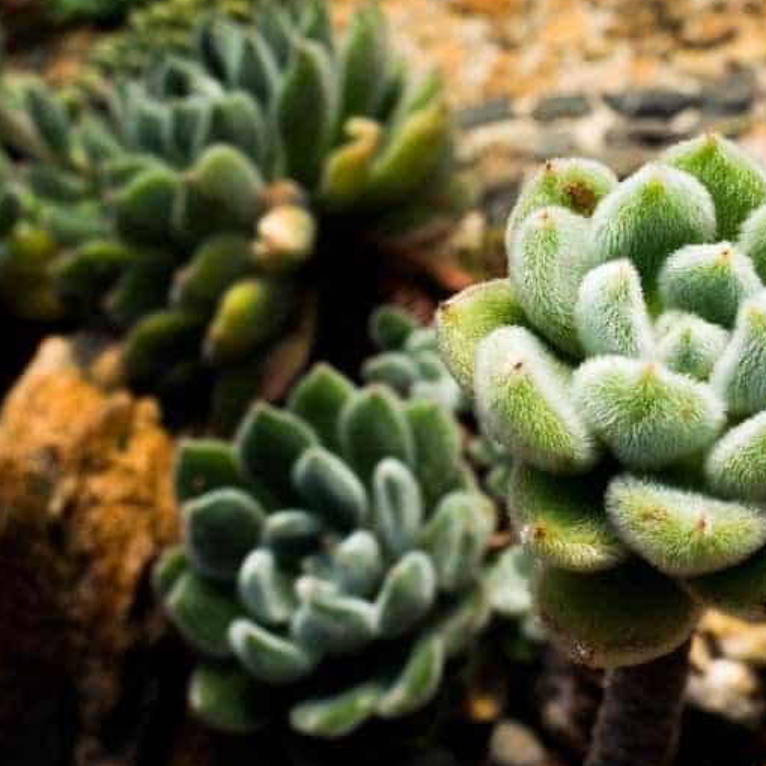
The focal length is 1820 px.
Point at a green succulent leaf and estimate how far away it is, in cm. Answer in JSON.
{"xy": [685, 525], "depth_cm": 28.1}
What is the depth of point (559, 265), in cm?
30.1
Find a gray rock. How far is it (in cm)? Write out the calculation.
Pixel: (652, 103)
Edge pixels: (607, 103), (700, 101)
Apparent span = sqrt((700 - 607)^2 + (103 - 101)^2) = 93 px
Real span: about 3.2 cm
Depth = focal length * real span / apparent span = 1820 * 3.2 / 93 = 62.6 cm
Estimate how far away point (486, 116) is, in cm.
63.3
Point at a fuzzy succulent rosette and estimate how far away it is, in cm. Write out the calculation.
Pixel: (690, 392)
Edge pixels: (662, 653), (712, 139)
Apparent span = sqrt((712 - 662)^2 + (653 - 139)^2) = 516 px
Real span: about 8.4 cm
Depth = focal length * real span / apparent span = 1820 * 8.4 / 516 = 29.6 cm
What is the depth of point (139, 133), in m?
0.532
